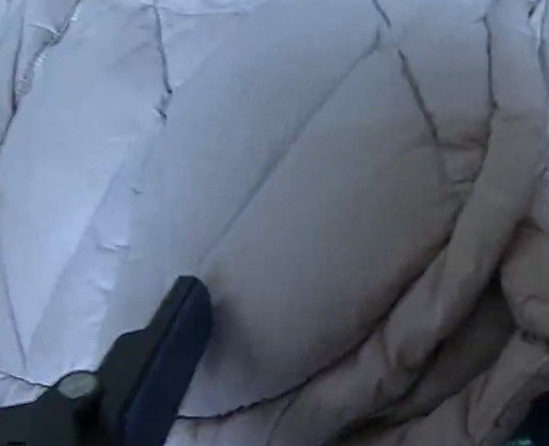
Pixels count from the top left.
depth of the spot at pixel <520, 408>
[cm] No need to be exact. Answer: 8 centimetres
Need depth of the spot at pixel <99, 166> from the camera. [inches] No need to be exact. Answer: 7 inches
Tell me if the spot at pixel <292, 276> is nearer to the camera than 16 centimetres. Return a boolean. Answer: true
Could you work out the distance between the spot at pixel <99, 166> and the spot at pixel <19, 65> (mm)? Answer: 114 millimetres
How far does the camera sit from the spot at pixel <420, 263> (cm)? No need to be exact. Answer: 10 centimetres
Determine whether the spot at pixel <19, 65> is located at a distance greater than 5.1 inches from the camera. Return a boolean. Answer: true
